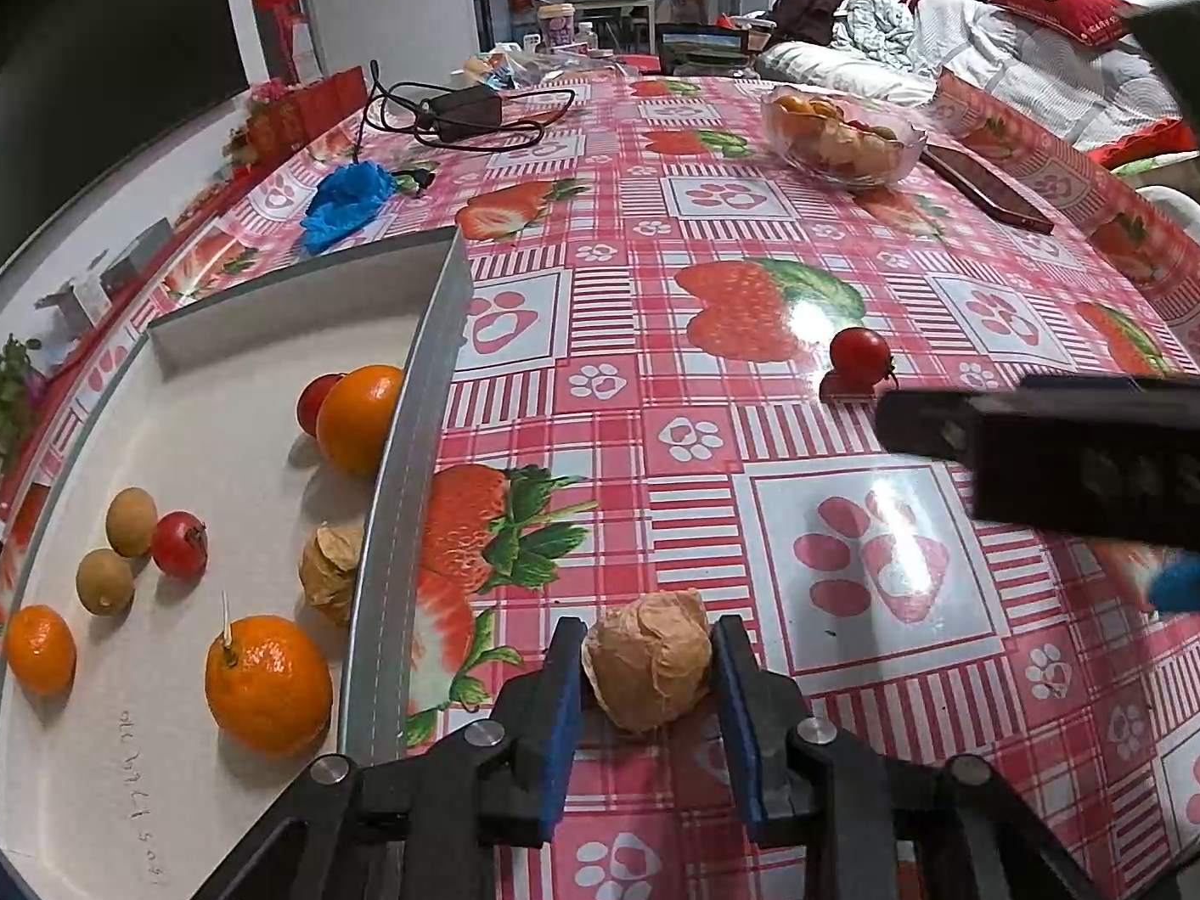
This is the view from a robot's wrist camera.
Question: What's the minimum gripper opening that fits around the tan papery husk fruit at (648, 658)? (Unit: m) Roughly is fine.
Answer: 0.03

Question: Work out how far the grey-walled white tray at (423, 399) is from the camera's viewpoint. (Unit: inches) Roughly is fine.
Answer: 6

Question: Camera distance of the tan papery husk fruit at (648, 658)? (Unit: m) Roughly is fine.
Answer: 0.10

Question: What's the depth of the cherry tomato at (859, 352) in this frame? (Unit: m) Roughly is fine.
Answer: 0.17

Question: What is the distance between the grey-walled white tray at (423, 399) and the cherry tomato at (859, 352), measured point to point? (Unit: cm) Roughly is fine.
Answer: 15

